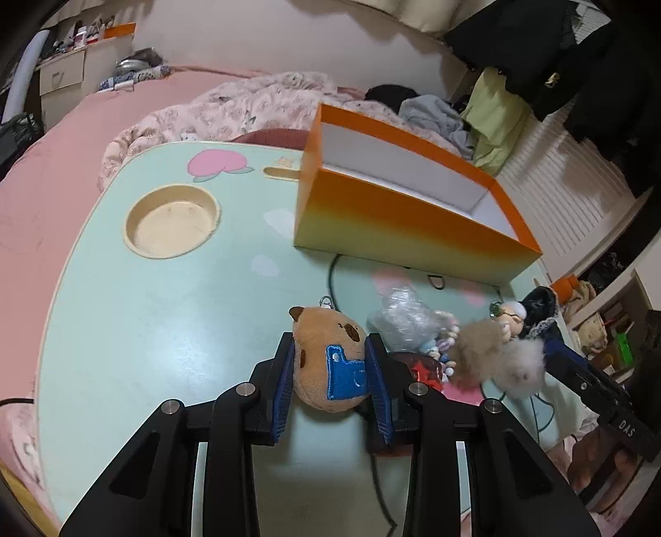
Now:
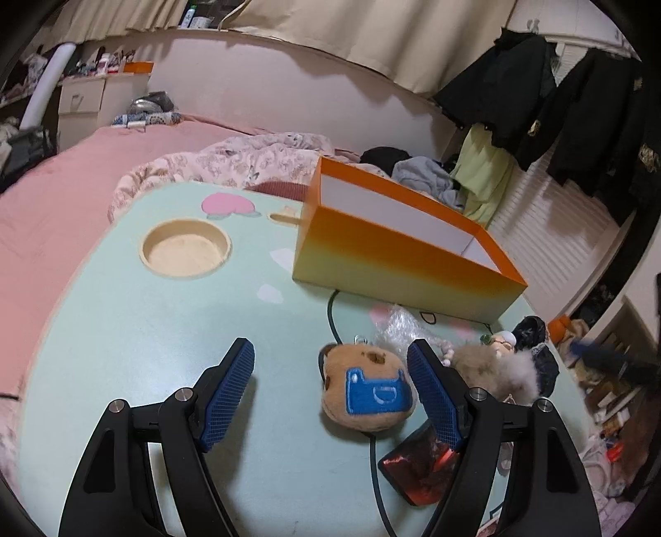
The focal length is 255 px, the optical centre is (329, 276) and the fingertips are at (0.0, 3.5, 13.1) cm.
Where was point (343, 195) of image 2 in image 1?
[347, 146]
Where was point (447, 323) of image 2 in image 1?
[456, 287]
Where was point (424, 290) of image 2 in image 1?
[431, 253]
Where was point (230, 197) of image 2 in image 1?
[219, 153]
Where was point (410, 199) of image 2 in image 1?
[418, 148]
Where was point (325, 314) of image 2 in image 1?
[325, 284]
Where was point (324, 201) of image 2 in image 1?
[325, 158]
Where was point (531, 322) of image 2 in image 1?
[542, 294]
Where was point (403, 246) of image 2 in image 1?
[412, 207]
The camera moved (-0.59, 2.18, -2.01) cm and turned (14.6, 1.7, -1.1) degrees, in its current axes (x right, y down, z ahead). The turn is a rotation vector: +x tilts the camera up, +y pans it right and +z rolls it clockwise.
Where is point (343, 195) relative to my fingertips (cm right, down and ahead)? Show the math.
Match in image 1: (347, 146)
Lens distortion: too large to triangulate
Depth ≈ 29.6 cm
Right of the camera ≈ 1.8 cm
Down from the camera ≈ -9.8 cm
From the fingertips = (right, down, depth) - fingertips = (1.8, -9.8, 29.6) - (0.0, 3.5, 13.1) = (1.8, -13.3, 16.5) cm
Would the fingertips close on that exact spot? no
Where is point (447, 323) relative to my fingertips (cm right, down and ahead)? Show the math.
Match in image 1: (456, 287)
Lens distortion: too large to triangulate
Depth ≈ 24.0 cm
Right of the camera ≈ 12.3 cm
Down from the camera ≈ 4.9 cm
From the fingertips = (right, down, depth) - fingertips = (12.3, 4.9, 24.0) - (0.0, 3.5, 13.1) = (12.3, 1.4, 10.9) cm
Would the fingertips close on that exact spot? no
